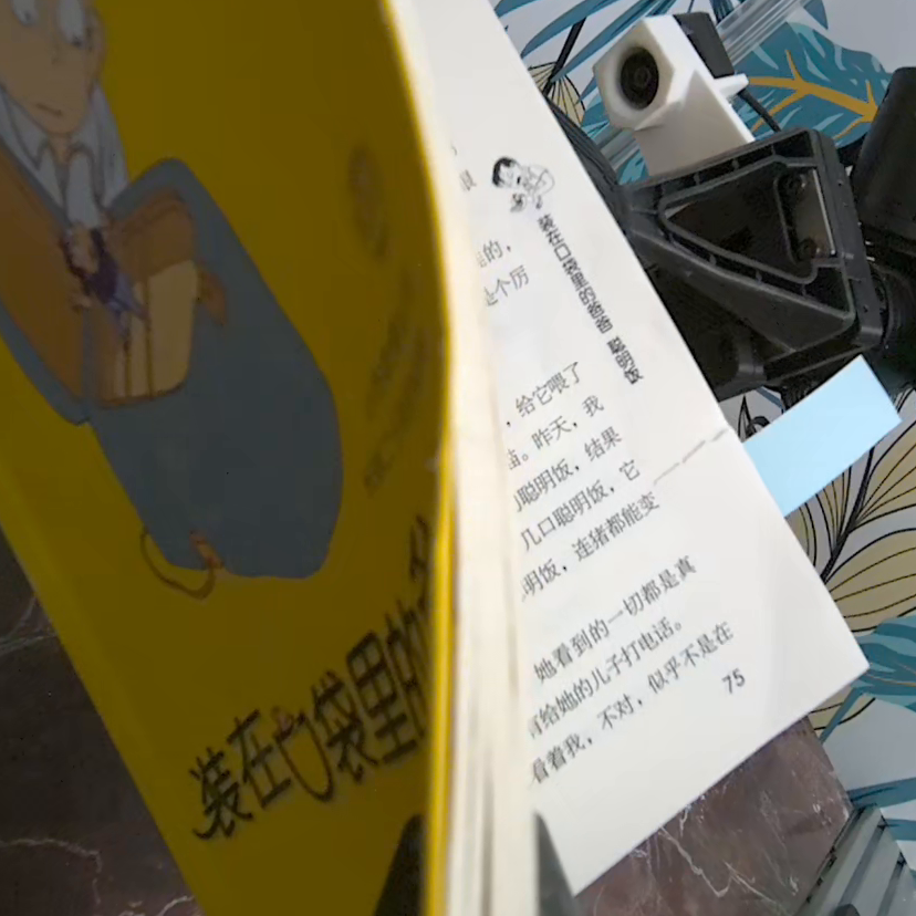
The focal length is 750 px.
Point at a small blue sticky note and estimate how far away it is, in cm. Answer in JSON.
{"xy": [822, 435], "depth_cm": 21.8}
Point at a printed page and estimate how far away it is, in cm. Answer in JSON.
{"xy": [683, 633], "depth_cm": 17.0}
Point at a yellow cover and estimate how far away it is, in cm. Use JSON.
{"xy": [114, 131], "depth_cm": 11.9}
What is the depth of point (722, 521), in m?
0.177
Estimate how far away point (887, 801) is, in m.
0.702
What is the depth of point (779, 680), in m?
0.175
